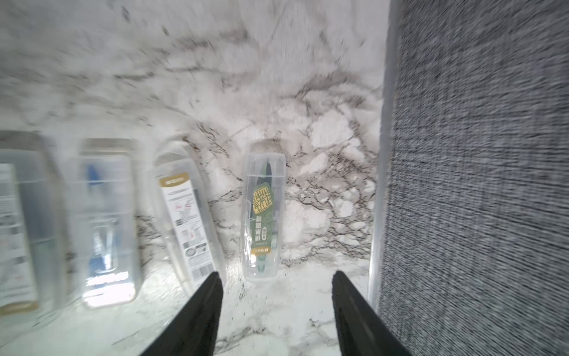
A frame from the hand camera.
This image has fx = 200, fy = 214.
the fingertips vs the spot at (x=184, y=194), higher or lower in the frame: lower
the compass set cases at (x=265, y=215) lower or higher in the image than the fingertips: higher
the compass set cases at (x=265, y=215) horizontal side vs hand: left
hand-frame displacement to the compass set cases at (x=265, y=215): 1.6 cm to the left, then 4.8 cm down, then 11.4 cm forward
